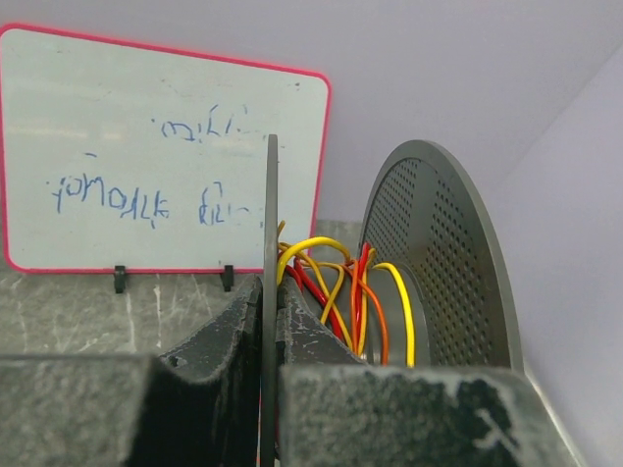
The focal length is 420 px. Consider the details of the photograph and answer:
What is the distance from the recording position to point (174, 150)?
560 mm

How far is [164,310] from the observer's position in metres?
0.584

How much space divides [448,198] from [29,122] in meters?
0.524

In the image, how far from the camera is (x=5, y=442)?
29 mm

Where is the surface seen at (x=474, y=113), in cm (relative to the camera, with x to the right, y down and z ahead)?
(27.5, -20.3, 72.9)

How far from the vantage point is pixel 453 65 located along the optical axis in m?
0.652

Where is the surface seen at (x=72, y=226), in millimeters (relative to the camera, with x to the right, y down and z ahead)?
(-313, -10, 537)

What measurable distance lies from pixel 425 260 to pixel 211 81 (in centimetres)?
46.9

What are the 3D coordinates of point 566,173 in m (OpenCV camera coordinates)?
(0.444, -0.105, 0.755)

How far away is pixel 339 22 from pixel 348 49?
0.135 feet

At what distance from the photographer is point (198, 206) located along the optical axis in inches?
23.30

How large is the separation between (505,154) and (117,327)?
2.415 ft

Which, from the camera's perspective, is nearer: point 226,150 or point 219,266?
point 226,150

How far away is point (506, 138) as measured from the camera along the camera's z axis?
789 mm

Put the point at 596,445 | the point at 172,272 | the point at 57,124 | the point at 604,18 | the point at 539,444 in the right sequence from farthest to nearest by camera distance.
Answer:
the point at 596,445, the point at 604,18, the point at 172,272, the point at 57,124, the point at 539,444

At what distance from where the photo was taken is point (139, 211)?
22.21 inches

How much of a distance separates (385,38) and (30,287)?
0.588 metres

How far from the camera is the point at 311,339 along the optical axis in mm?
91

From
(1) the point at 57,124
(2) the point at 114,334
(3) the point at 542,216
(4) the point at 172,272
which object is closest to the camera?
(1) the point at 57,124

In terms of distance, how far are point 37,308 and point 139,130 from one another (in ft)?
0.865

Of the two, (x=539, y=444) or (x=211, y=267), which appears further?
(x=211, y=267)

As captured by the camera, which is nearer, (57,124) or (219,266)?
(57,124)

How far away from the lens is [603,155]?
69.8 cm
